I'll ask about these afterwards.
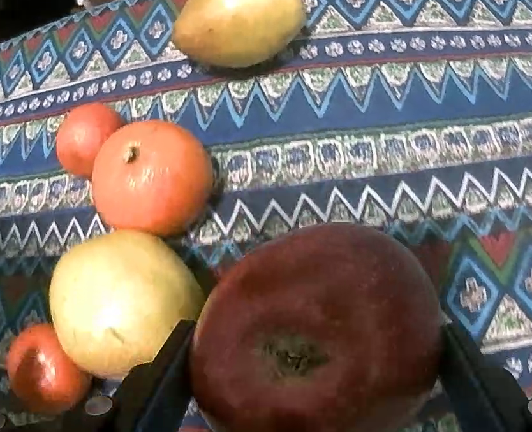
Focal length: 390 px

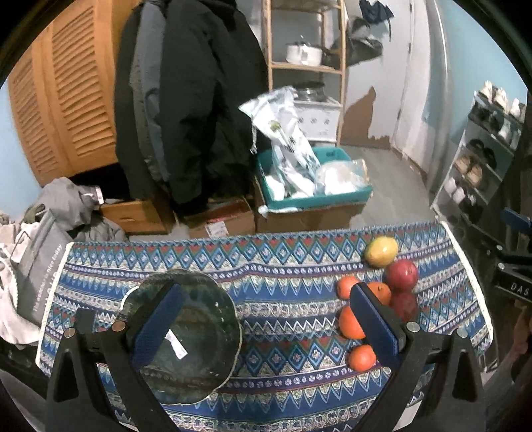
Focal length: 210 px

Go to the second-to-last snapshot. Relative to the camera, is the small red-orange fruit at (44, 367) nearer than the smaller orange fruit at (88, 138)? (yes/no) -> yes
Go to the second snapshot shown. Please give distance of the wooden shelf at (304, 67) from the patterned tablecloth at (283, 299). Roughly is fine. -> 76 cm
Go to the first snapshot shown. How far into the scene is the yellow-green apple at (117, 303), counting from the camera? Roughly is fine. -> 14 cm
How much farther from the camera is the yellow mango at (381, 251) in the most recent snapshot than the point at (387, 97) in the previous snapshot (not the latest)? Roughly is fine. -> 14 cm
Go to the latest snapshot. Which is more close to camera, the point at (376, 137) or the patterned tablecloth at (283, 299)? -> the patterned tablecloth at (283, 299)
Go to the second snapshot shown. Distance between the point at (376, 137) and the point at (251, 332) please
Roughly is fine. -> 193 cm
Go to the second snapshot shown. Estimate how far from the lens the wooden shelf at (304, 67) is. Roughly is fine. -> 58 cm
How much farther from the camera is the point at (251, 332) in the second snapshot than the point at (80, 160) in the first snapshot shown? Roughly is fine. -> 8 cm
